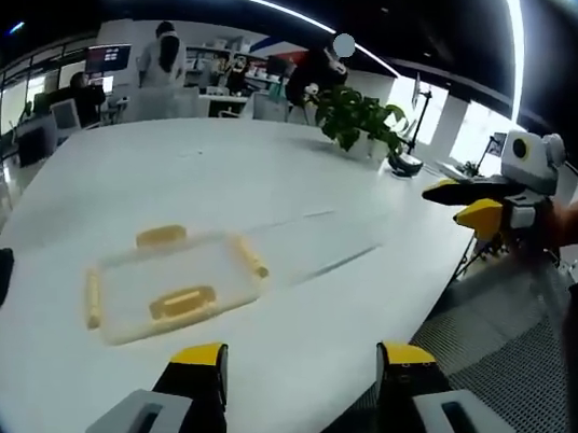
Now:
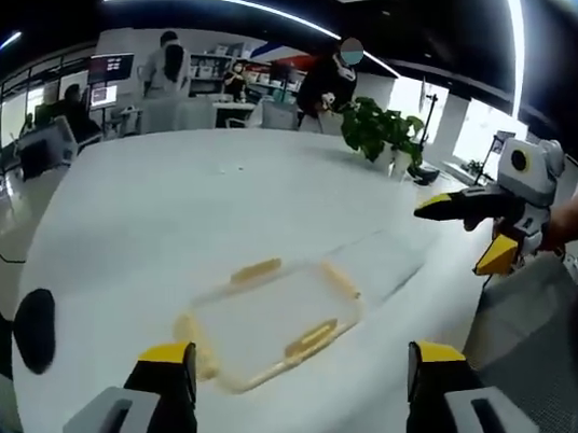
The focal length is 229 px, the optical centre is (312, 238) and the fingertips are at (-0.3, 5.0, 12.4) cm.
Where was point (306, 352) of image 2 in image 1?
[181, 318]
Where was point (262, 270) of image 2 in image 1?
[166, 237]
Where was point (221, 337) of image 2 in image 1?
[114, 295]
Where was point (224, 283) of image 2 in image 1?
[132, 247]
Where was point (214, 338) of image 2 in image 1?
[107, 295]
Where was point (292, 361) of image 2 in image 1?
[167, 324]
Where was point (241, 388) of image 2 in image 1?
[112, 340]
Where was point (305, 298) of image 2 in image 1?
[204, 269]
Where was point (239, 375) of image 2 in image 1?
[114, 328]
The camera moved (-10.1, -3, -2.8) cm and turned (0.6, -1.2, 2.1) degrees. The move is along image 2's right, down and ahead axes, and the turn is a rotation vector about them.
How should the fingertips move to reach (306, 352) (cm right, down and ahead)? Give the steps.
Same point in image 1: (181, 318)
Lens distortion: too large to triangulate
Depth by eye ~ 18.9 cm
Right of the camera ~ -0.5 cm
Down from the camera ~ 10.4 cm
Offset = (right, down, depth) - fingertips = (-0.5, 10.4, 18.9) - (-0.3, 5.0, 12.4) = (-0.2, 5.4, 6.5) cm
If I closed now, would that point be between the fingertips? no
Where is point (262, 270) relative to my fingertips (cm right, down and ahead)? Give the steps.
Same point in image 1: (166, 237)
Lens distortion: too large to triangulate
Depth by eye ~ 24.3 cm
Right of the camera = (x - centre x) * depth / focal length = (262 - 312) * 24.3 / 229 = -5.3 cm
Down from the camera = (y - centre y) * depth / focal length = (270 - 238) * 24.3 / 229 = 3.4 cm
Offset = (right, down, depth) - fingertips = (-5.3, 3.4, 24.3) - (-0.3, 5.0, 12.4) = (-5.0, -1.6, 11.9) cm
If I closed now, would that point be between the fingertips? no
